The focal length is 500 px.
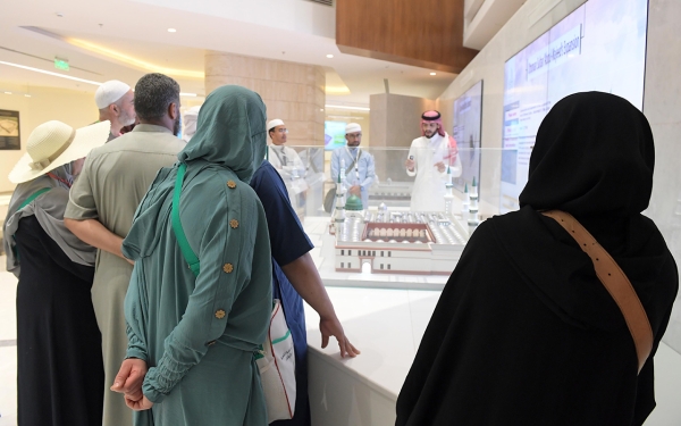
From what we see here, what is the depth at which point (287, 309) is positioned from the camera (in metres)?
1.58

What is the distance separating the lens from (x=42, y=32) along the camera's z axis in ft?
25.6

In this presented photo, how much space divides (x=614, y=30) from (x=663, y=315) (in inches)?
102

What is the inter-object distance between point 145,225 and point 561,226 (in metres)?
0.96

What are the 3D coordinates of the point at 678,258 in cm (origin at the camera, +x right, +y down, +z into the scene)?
(131, 18, 193)

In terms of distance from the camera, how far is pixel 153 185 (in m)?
1.38

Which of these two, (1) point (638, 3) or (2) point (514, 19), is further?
(2) point (514, 19)

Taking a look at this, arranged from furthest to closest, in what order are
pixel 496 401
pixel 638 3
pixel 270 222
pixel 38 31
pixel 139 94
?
1. pixel 38 31
2. pixel 638 3
3. pixel 139 94
4. pixel 270 222
5. pixel 496 401

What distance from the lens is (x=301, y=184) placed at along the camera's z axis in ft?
12.1

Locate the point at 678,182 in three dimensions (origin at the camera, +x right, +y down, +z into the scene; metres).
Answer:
(1.27, -0.12, 1.87)

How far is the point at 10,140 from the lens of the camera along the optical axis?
14.0 meters

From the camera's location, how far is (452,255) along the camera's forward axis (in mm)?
2719

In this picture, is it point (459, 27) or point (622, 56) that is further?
point (459, 27)

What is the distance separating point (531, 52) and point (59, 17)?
627cm

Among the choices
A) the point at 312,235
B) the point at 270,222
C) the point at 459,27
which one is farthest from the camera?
the point at 459,27

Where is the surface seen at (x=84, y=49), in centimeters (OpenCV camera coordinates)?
(-474, -303, 923)

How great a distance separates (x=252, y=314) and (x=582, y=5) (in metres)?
3.38

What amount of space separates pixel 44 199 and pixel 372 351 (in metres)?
1.37

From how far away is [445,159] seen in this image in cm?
339

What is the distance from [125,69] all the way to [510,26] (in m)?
9.01

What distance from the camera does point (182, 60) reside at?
36.0 ft

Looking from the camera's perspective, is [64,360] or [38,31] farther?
[38,31]

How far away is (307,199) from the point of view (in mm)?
3738
